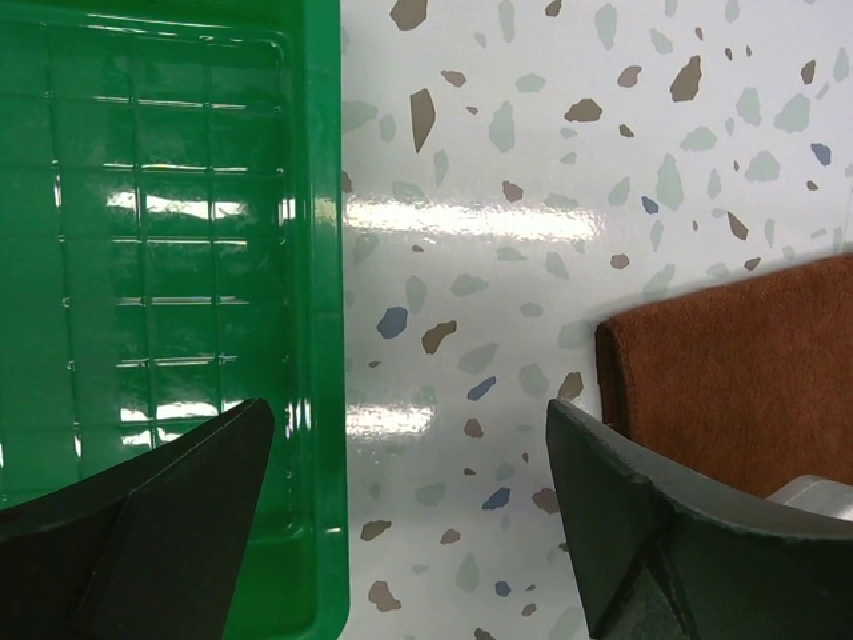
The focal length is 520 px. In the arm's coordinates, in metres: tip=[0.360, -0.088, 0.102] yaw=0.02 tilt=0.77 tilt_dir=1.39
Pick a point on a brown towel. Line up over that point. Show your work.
Brown towel: at (727, 379)
Going straight down, the gripper lands at: (375, 360)
Error right in the image ≈ 0.182 m
Error up in the image ≈ -0.014 m
Image right, in the arm's axes = (cos(yaw), sin(yaw)) = (cos(0.02), sin(0.02)) = (1.000, 0.020)
Image up, in the arm's axes = (-sin(yaw), cos(yaw)) = (-0.020, 1.000)
Move = error right × image right + error up × image up = 0.182 × (1.000, 0.020) + (-0.014) × (-0.020, 1.000) = (0.182, -0.010) m
Goal = tip + move = (0.360, -0.088) + (0.182, -0.010) = (0.542, -0.098) m
Length of the move = √(0.182² + (-0.010)²) = 0.182 m
Lined up to begin with (within 0.02 m)? 0.182 ≥ 0.02, so no
